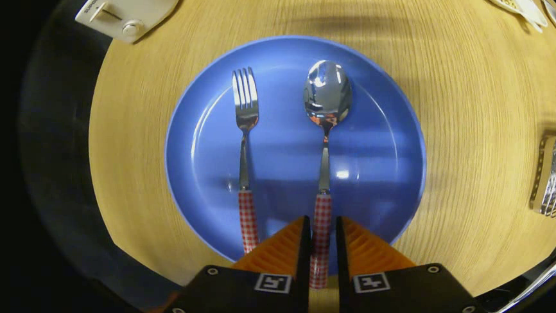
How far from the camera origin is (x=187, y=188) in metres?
0.185

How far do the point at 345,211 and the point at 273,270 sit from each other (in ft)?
0.286

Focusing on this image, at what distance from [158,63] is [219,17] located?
0.349ft

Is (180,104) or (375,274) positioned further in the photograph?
(180,104)

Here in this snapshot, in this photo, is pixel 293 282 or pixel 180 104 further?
pixel 180 104

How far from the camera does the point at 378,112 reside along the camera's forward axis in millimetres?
134

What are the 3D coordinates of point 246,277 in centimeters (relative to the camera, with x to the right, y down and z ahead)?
(-1.6, 5.8, 7.4)

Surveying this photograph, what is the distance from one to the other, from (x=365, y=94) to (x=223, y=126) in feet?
0.397

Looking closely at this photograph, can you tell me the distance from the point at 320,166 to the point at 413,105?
93 millimetres

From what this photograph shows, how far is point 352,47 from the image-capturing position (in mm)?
148

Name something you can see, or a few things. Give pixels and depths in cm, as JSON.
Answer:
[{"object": "pale wooden desk", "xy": [453, 89], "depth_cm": 12.1}, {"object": "fork", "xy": [244, 153], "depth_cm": 17.1}, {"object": "round blue plate", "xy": [382, 153], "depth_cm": 13.7}, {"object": "spoon", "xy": [326, 114], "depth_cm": 14.4}]

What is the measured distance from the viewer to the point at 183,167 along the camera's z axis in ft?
0.604

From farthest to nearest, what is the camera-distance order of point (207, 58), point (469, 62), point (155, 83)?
point (155, 83) > point (207, 58) > point (469, 62)

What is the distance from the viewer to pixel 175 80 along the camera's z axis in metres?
0.211

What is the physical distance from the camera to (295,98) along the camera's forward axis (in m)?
0.158

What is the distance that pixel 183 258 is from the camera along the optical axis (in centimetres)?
24.2

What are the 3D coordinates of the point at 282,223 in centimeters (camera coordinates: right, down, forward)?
(0.1, 6.6, 17.3)

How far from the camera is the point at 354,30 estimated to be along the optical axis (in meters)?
0.146
